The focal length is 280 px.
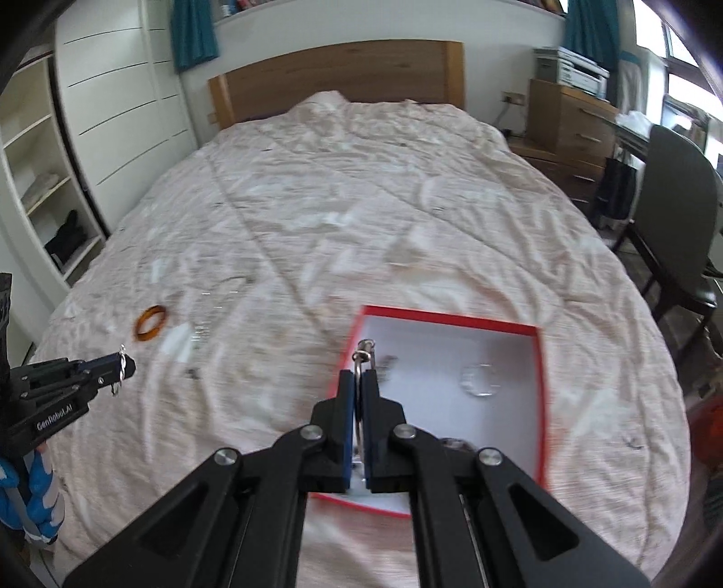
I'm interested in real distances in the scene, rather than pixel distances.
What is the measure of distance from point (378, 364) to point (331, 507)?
16.2 centimetres

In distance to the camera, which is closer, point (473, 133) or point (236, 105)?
point (473, 133)

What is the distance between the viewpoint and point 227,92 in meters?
1.258

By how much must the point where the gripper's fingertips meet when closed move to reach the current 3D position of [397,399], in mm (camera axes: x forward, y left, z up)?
(145, -40, -62)

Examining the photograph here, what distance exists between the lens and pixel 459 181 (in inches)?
23.56

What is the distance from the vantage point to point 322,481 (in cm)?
6.5

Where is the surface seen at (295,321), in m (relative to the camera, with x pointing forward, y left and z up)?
(0.348, 0.079, -0.022)

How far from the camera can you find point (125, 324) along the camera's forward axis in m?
0.383

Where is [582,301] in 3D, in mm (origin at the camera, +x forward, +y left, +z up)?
(306, -328, 4)

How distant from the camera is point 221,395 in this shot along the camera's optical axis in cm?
28.3

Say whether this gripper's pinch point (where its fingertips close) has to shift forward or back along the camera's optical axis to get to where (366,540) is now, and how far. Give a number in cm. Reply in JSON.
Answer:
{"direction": "forward", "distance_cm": 4.5}

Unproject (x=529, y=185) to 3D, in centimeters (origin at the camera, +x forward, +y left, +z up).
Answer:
(53.5, -41.7, 29.0)

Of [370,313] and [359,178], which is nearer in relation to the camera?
[370,313]

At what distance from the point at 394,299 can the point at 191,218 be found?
0.587 metres

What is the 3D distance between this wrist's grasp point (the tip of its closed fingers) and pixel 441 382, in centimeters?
18.1

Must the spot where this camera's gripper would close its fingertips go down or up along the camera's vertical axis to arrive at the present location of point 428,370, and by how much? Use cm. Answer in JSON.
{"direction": "down", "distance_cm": 3.5}

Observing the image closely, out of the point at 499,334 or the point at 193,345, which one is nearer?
the point at 499,334

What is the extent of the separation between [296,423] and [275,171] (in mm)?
747

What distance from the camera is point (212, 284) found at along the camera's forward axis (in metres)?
0.420

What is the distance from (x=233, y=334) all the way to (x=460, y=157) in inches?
31.54

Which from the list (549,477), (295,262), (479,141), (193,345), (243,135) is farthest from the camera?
(243,135)

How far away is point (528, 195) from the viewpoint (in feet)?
1.679

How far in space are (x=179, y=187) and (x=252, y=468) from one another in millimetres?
1108

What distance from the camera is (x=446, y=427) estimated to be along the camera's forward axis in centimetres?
24.7

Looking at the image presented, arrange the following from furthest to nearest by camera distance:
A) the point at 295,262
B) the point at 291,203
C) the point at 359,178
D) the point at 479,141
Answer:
the point at 479,141 > the point at 359,178 > the point at 291,203 > the point at 295,262

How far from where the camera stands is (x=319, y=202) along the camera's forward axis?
0.567 meters

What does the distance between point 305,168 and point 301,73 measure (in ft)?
3.541
